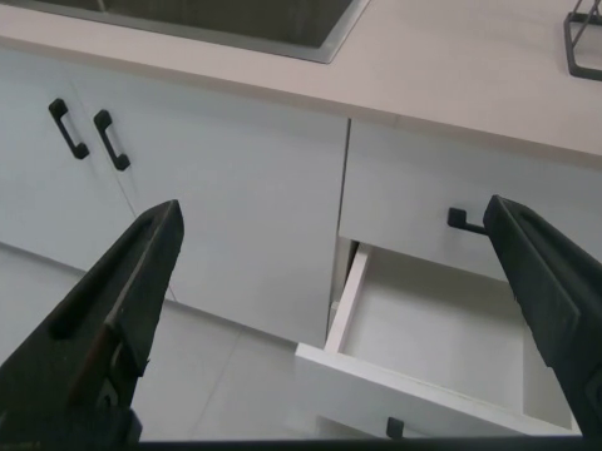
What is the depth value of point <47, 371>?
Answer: around 71 millimeters
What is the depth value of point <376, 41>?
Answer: around 456 millimeters
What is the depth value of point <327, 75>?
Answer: around 413 millimeters
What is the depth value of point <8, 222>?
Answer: around 901 millimeters
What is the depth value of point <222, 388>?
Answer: around 913 millimeters
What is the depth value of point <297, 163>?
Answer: around 484 millimeters
